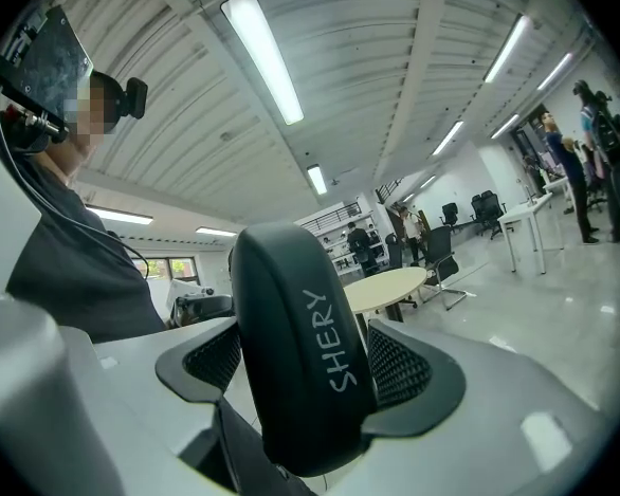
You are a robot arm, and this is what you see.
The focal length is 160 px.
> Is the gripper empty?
No, it's holding something.
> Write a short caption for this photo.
A gripper grasps a dark, rounded object in a bright, open workspace.
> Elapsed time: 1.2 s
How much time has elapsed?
1.2 s
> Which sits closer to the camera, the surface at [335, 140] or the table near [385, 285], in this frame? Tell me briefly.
Should be the table near [385, 285].
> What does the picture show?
A gripper holds a dark rounded object marked "SHERY" in a bright white office-like room with tables, chairs and several people.
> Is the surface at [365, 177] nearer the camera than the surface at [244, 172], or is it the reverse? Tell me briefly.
The surface at [244, 172] is closer.
